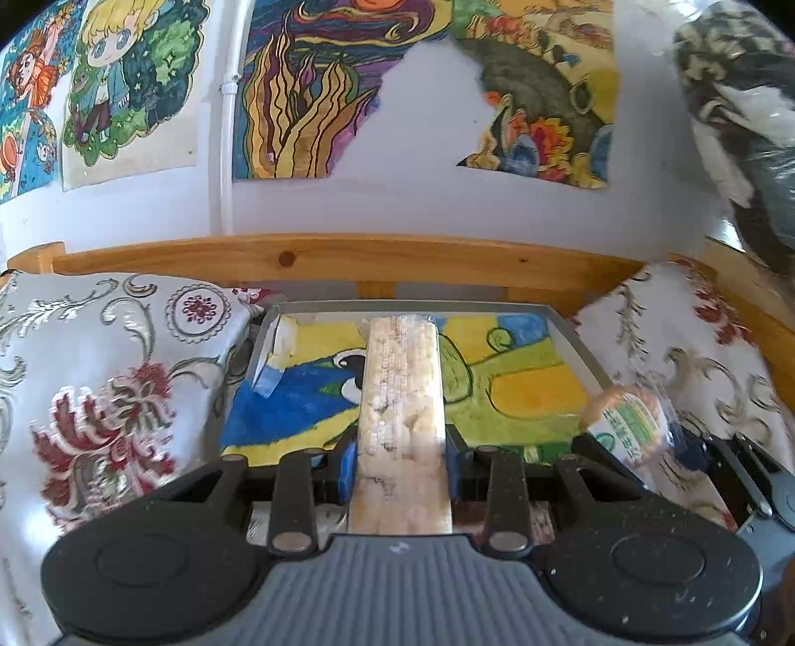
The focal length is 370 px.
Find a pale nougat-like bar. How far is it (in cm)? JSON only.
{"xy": [401, 494], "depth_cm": 11.3}
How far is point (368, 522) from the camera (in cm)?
10.6
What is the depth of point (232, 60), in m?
0.328
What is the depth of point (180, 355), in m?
0.288
